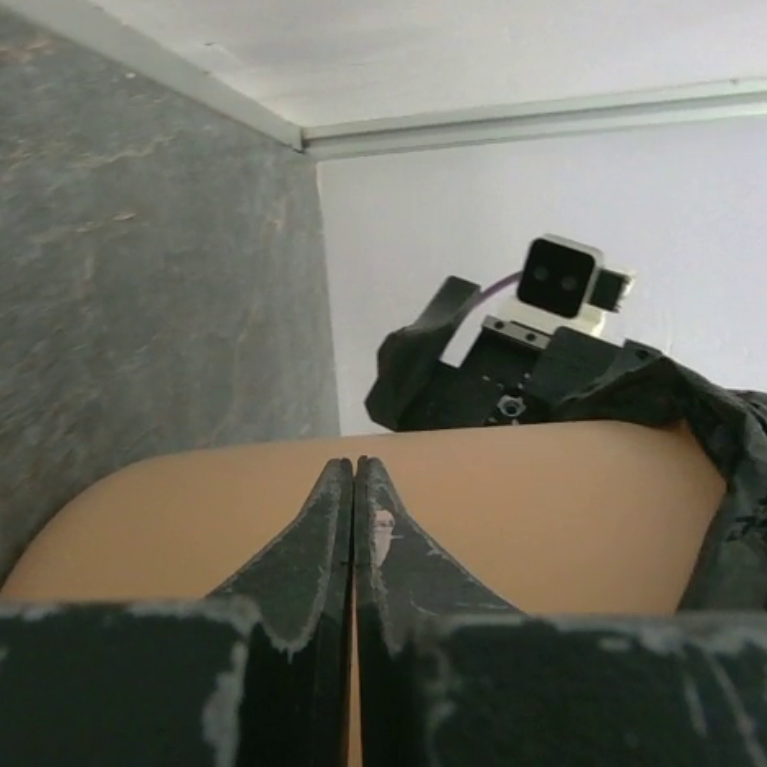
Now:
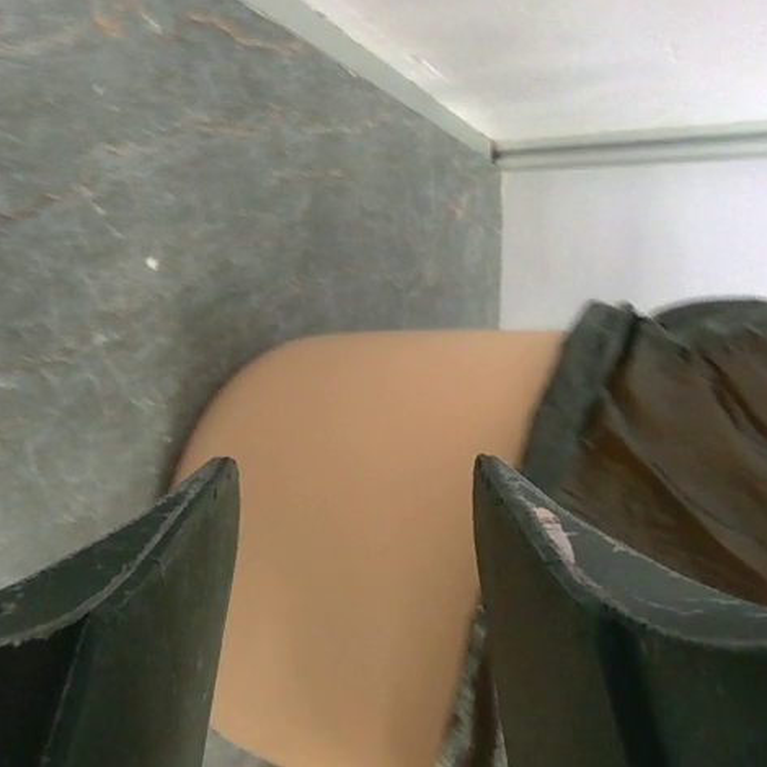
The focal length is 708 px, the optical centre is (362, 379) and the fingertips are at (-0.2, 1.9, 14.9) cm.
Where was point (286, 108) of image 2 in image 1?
[38, 139]
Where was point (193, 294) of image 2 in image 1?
out of view
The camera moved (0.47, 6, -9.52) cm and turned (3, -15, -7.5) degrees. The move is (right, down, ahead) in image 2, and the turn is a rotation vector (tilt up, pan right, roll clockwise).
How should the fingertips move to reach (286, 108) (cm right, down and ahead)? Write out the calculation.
In image 1: (38, 139)
Lens distortion: small
Corrected for the turn = (38, 139) rotated by (-3, 15, 7.5) degrees = (273, 170)
Disparity in y = 170 - 108 = 62 px
Pixels from centre = 170 - 379 = -209 px
Depth = (focal length * move down - pixels from centre * move ahead) / disparity = (708 * 6 - (-209) * (-9.52)) / 62 = (4248 - 1989.68) / 62 = 2258.32 / 62 = 36.4 cm
Right of the camera = (x - centre x) * depth / focal length = (286 - 362) * 36.4 / 708 = -3.9 cm
Down from the camera = (y - centre y) * depth / focal length = (108 - 379) * 36.4 / 708 = -13.9 cm
From the fingertips = (right, down, depth) - fingertips = (-3.9, -13.9, 36.4) - (-0.2, 1.9, 14.9) = (-3.7, -15.8, 21.5) cm
Is that point where the fingertips would close? no
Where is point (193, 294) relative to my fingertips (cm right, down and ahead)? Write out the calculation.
In image 1: out of view, so can't triangulate
Depth by eye ~ 30.9 cm
Right of the camera = (x - centre x) * depth / focal length = (193 - 362) * 30.9 / 708 = -7.4 cm
Down from the camera = (y - centre y) * depth / focal length = (294 - 379) * 30.9 / 708 = -3.7 cm
From the fingertips = (right, down, depth) - fingertips = (-7.4, -3.7, 30.9) - (-0.2, 1.9, 14.9) = (-7.2, -5.6, 16.0) cm
Is that point where the fingertips would close? no
